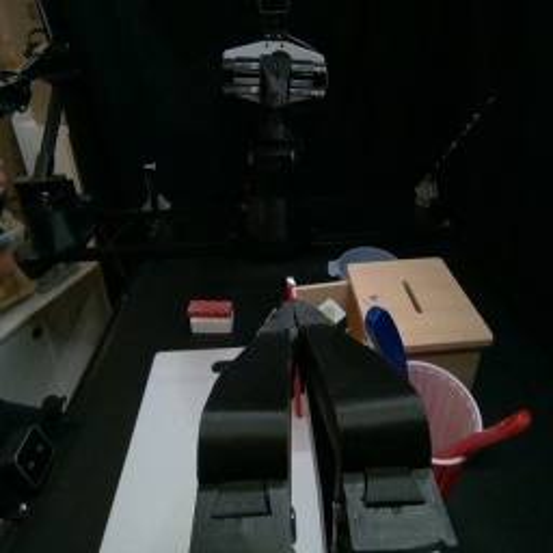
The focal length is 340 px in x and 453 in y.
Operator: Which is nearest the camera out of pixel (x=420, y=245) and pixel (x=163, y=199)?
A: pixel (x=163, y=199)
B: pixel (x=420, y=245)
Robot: B
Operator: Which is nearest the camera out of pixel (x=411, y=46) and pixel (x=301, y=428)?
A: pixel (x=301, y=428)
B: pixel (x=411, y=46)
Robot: A
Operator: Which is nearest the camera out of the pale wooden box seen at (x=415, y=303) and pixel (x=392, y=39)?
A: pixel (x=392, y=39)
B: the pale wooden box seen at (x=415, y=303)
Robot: B
